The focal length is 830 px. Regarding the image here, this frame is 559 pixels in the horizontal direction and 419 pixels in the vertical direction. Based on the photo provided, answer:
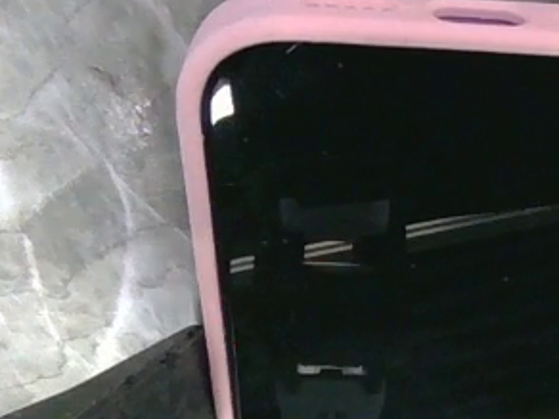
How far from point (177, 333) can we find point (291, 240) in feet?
0.095

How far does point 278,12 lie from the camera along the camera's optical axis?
10.7 cm

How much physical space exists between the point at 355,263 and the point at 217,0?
4.2 cm

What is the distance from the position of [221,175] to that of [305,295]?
2.4cm

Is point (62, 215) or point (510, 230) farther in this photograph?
point (62, 215)

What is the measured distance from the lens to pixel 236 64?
110 mm

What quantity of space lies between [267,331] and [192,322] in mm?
23

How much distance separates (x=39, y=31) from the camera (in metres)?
0.123

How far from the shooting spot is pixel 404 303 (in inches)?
5.11

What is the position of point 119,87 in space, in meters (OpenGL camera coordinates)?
(-0.022, 0.017, -0.126)

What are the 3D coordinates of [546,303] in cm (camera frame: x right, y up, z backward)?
(4.2, -1.5, -12.7)

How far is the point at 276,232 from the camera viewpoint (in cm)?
12.4

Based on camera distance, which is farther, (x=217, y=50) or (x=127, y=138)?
(x=127, y=138)

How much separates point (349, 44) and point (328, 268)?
3.7cm

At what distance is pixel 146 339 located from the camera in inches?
6.26

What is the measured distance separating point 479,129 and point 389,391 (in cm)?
5.4

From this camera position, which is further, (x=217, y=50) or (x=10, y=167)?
(x=10, y=167)

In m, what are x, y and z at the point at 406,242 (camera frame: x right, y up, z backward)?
(0.019, -0.005, -0.123)

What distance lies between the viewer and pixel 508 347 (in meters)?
0.133

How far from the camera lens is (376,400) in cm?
14.3

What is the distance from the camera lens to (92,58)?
12.4 cm
